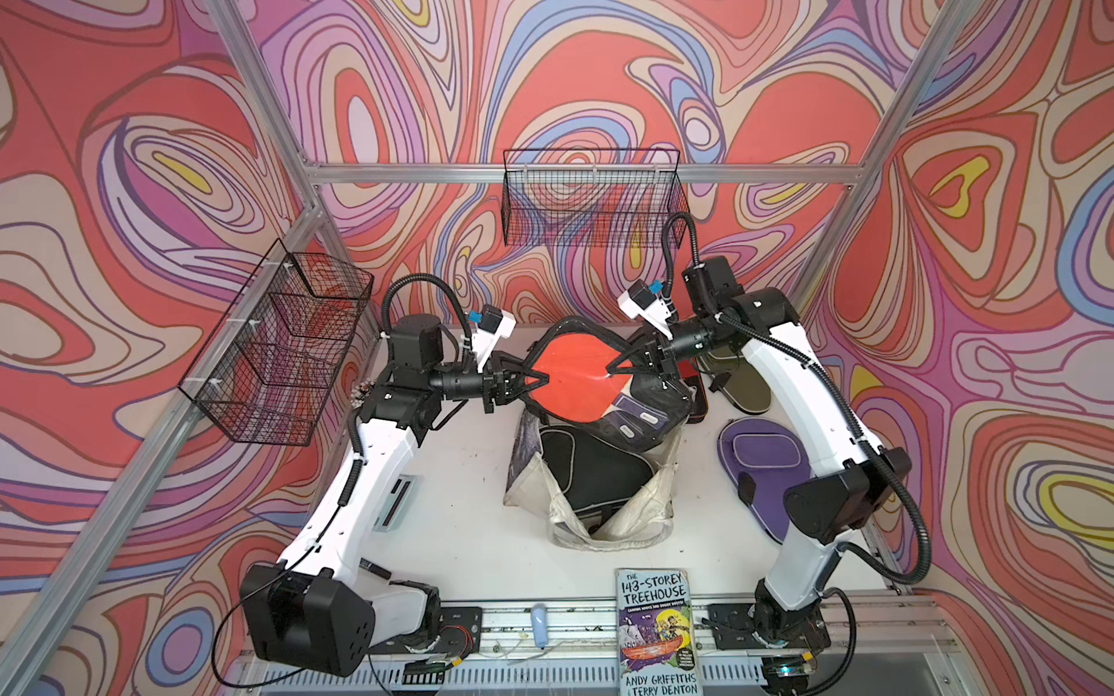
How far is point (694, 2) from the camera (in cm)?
72.8
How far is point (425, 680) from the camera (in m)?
0.73
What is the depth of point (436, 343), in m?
0.58
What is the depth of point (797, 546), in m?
0.57
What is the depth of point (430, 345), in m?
0.57
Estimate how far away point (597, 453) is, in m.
0.90
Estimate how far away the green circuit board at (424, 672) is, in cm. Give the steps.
Edge pixels: (401, 672), (446, 672)
Actual size ≈ 7.4 cm
Size in the image = 446 - 401 = 45 px
Focal length ≈ 430 px
Distance = focal length * actual size / size in the image = 430 * 7.4 / 45 = 70.7 cm
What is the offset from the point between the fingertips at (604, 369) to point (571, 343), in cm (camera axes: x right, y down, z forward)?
-5.3, -3.9, -3.8
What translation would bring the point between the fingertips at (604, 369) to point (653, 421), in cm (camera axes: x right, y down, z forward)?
8.5, 8.8, 4.1
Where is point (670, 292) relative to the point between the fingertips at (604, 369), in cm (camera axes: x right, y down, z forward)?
8.5, -10.9, -7.3
